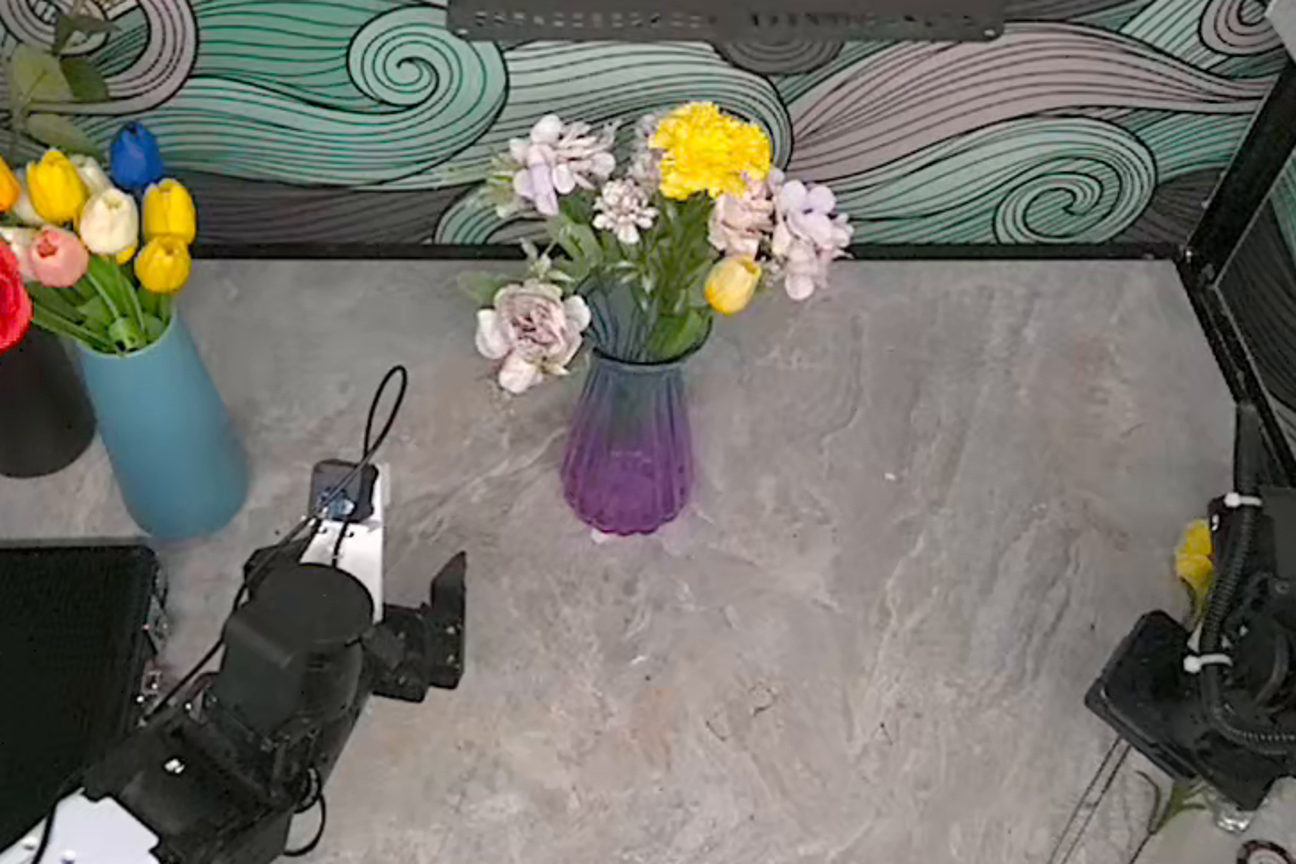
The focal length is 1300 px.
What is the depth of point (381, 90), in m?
1.15
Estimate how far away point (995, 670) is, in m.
0.96
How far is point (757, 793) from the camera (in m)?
0.90
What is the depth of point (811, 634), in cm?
98.5
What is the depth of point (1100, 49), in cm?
112.7
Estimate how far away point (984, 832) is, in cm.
88.2
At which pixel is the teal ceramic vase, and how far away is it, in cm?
(175, 443), 95.1 cm
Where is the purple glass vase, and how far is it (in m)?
(623, 479), 0.991 m
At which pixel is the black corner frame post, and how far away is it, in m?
(1236, 199), 1.214 m
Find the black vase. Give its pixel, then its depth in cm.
(41, 415), 104.4 cm
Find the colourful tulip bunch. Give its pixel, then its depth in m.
(102, 241), 0.772 m
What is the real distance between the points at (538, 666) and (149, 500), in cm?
33.2
